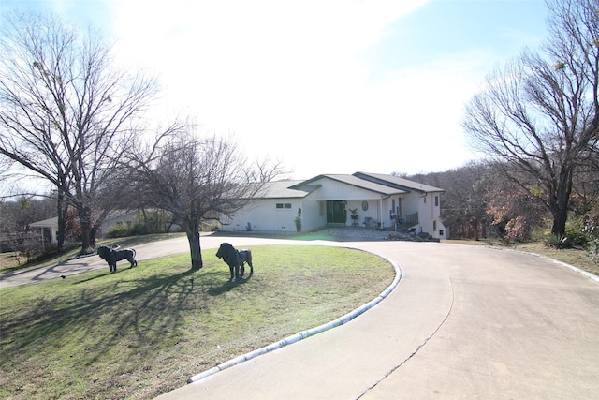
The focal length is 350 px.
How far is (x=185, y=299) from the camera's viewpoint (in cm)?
799

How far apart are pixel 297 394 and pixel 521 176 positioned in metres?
19.9

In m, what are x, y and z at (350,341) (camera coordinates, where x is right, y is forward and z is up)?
(0.78, 5.32, -2.17)

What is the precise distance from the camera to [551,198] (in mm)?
16797

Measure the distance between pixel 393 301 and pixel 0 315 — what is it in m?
8.92

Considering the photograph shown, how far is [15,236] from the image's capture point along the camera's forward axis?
36344 mm

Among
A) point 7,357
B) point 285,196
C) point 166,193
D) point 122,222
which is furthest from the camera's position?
point 122,222

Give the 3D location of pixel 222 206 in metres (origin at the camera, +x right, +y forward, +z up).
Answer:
(-2.52, 11.28, -0.21)

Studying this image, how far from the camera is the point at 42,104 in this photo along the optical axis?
20609mm

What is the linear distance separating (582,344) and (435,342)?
212 centimetres

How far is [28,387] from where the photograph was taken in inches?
177

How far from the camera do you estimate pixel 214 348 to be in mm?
5156

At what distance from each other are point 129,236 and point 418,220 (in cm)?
2390

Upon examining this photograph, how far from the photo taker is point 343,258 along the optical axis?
12602 millimetres

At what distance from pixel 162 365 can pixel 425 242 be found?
708 inches

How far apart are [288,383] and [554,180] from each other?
17.9 metres

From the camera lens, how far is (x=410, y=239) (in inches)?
826

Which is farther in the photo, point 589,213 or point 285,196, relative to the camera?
point 285,196

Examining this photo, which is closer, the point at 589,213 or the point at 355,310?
the point at 355,310

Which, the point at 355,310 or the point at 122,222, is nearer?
the point at 355,310

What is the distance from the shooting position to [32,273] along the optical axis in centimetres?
1597

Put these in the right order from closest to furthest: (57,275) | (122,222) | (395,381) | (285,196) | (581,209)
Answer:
(395,381)
(57,275)
(581,209)
(285,196)
(122,222)

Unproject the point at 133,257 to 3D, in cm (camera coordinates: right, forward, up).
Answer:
(-647, 1348, -222)
